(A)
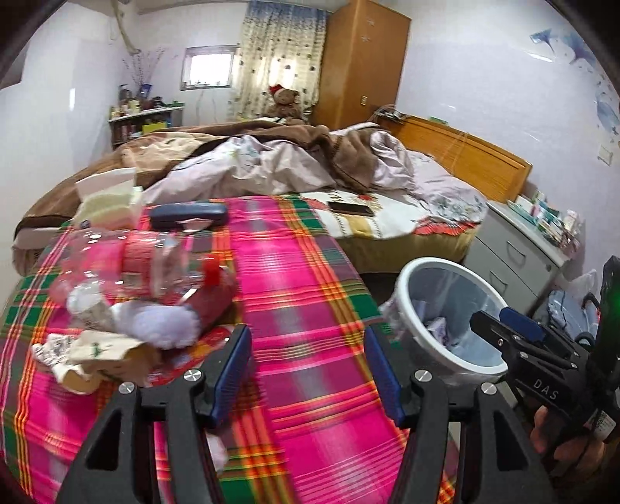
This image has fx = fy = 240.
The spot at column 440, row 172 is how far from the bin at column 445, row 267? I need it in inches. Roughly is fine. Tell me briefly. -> 38 inches or so.
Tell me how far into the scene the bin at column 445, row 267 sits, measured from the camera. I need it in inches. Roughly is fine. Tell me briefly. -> Roughly 15 inches.
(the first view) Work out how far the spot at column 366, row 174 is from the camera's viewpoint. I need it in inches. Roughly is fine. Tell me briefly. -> Roughly 37 inches.
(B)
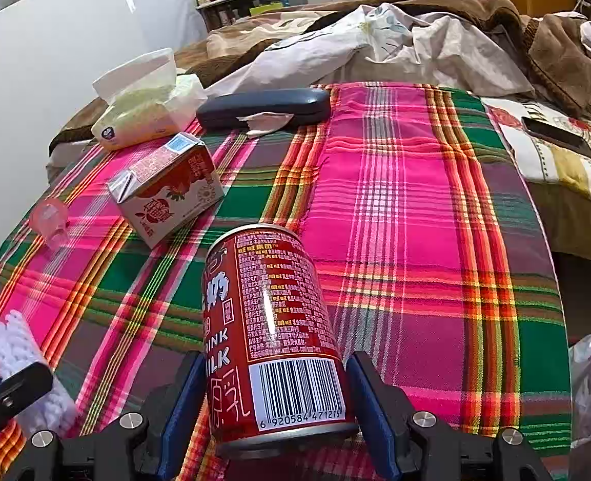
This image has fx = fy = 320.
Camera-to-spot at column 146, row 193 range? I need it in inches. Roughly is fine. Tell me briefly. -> Looks like 7 inches.
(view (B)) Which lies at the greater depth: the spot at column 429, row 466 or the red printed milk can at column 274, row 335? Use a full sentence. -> The more distant is the red printed milk can at column 274, row 335.
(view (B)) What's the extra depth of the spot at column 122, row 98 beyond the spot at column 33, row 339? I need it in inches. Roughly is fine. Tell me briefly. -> Roughly 7 inches.
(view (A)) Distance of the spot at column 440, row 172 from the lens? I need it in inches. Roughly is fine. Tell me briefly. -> The depth is 42 inches.
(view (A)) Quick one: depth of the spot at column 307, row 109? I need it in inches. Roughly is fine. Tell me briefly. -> Approximately 86 inches.
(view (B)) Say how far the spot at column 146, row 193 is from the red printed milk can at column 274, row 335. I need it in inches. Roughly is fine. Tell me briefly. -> ~6 inches
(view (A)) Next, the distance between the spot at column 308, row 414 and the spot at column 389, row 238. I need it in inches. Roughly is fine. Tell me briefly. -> Roughly 25 inches in a straight line.
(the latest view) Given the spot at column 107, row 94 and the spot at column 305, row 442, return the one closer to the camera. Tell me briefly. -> The spot at column 305, row 442 is in front.
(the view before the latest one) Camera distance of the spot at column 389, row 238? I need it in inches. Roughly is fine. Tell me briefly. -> Estimated at 28 inches.
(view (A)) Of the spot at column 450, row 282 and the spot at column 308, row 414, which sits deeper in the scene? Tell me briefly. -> My answer is the spot at column 450, row 282.
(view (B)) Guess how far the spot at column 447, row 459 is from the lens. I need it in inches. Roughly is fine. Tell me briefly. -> 2 inches, roughly.
